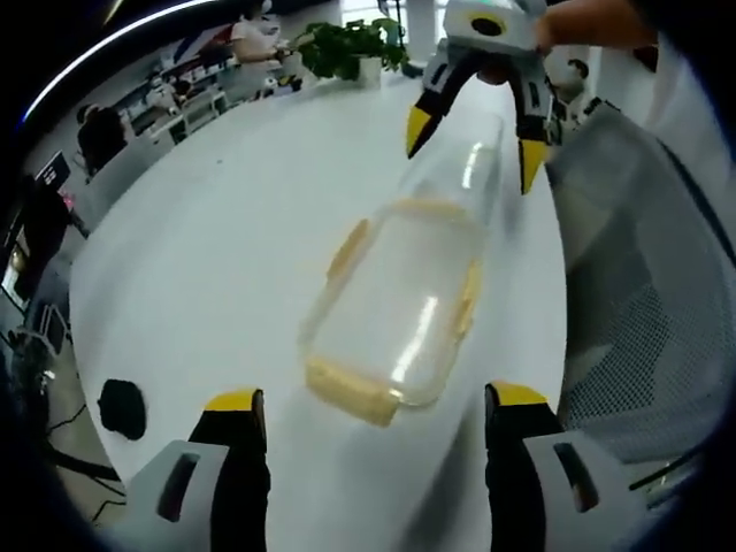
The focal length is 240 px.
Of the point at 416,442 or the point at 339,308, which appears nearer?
the point at 416,442

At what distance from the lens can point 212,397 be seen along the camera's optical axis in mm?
151

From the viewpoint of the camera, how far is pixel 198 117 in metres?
1.70

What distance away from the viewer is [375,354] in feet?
0.55

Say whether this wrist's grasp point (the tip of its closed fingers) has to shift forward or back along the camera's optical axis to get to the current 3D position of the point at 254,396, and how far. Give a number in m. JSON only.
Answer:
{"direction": "back", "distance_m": 0.036}

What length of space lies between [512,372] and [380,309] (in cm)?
11.4

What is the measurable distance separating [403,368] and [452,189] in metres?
0.21

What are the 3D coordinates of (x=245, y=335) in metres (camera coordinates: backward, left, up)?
(-0.183, 0.109, -0.049)

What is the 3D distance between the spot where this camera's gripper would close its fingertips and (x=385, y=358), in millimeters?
44

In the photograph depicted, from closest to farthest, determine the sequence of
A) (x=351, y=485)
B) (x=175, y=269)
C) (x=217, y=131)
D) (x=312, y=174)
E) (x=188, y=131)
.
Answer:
(x=351, y=485), (x=175, y=269), (x=312, y=174), (x=217, y=131), (x=188, y=131)

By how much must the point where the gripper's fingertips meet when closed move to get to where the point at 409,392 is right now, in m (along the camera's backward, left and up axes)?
(-0.027, -0.027, -0.027)

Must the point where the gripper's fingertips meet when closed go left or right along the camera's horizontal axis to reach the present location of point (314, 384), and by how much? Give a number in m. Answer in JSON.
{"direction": "left", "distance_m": 0.038}

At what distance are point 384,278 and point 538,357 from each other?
0.474ft

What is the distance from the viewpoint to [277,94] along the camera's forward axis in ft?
2.48

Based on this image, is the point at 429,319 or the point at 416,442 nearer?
the point at 416,442

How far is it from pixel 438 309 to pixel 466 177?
0.646 feet

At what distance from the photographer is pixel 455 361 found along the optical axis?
0.526 feet

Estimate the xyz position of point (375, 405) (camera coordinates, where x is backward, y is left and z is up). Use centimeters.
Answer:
(-13.8, -0.1, -7.9)

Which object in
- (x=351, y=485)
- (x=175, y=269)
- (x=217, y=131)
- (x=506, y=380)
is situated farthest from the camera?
(x=217, y=131)

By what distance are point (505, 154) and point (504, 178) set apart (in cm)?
8.8

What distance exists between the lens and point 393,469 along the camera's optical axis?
0.399 ft

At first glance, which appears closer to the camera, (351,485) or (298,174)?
(351,485)

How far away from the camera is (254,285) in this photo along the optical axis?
0.21 meters

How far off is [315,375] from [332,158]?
1.001ft

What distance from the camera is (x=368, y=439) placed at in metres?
0.14

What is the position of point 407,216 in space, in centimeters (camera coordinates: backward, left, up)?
(-24.5, -3.4, 6.3)

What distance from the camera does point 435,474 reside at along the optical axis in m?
0.12
